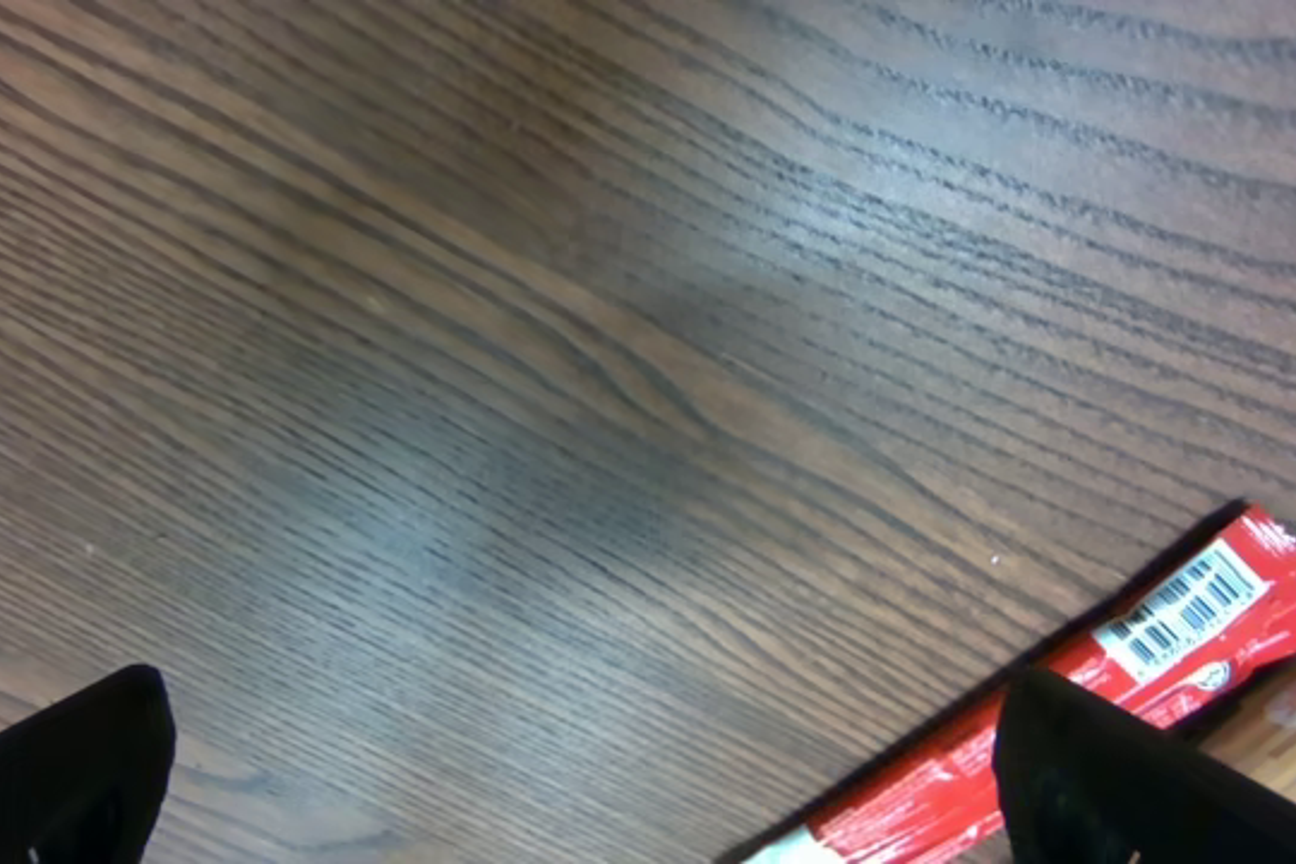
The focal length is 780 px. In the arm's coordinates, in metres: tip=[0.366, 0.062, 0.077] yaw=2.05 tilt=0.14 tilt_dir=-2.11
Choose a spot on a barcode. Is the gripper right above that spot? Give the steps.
Barcode: at (1191, 603)
Going straight down, the gripper lands at: (596, 461)
Offset right in the picture ≈ 0.132 m
Offset up in the picture ≈ -0.027 m
Picture right, in the arm's axes = (cos(yaw), sin(yaw)) = (cos(2.05), sin(2.05)) = (-0.461, 0.887)
Picture up, in the arm's axes = (-sin(yaw), cos(yaw)) = (-0.887, -0.461)
Move = offset right × picture right + offset up × picture up = 0.132 × (-0.461, 0.887) + (-0.027) × (-0.887, -0.461) = (-0.037, 0.130) m
Goal = tip + move = (0.366, 0.062) + (-0.037, 0.130) = (0.329, 0.192) m
Length of the move = √((-0.037)² + 0.130²) = 0.135 m
Lined up (within 0.02 m)? 0.135 ≥ 0.02, so no
